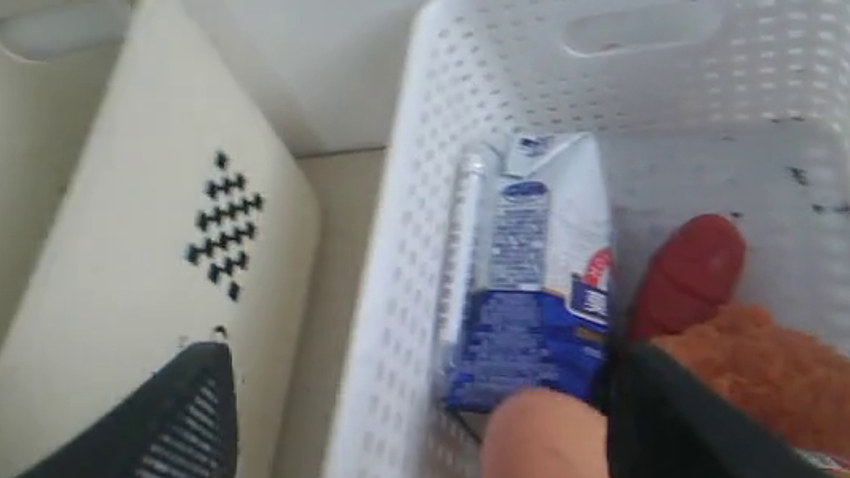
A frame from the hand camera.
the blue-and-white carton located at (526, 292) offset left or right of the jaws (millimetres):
right by 34
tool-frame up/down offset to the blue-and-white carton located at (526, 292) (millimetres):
down by 46
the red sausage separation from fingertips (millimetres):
160
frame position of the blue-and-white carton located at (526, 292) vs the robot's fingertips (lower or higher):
higher
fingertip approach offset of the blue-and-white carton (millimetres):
119
